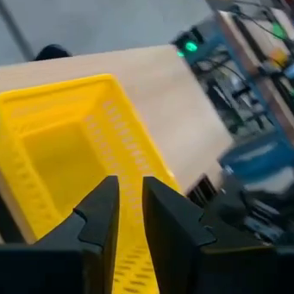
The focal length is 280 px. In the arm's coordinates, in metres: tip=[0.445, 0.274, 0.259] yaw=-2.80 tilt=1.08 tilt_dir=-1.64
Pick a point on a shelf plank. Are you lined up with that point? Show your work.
Shelf plank: at (177, 96)
Where the gripper would land if lowered vertically: (23, 247)
Gap right in the image ≈ 0.210 m
Gap up in the image ≈ 0.261 m
Image right, in the arm's axes = (cos(yaw), sin(yaw)) = (cos(-2.80), sin(-2.80)) = (-0.942, -0.335)
Image up, in the arm's axes = (-sin(yaw), cos(yaw)) = (0.335, -0.942)
Move = gap right × image right + gap up × image up = 0.210 × (-0.942, -0.335) + 0.261 × (0.335, -0.942) = (-0.110, -0.316) m
Goal = tip + move = (0.445, 0.274) + (-0.110, -0.316) = (0.335, -0.042) m
Length of the move = √((-0.110)² + (-0.316)²) = 0.335 m
Lined up (within 0.02 m)? 0.335 ≥ 0.02, so no
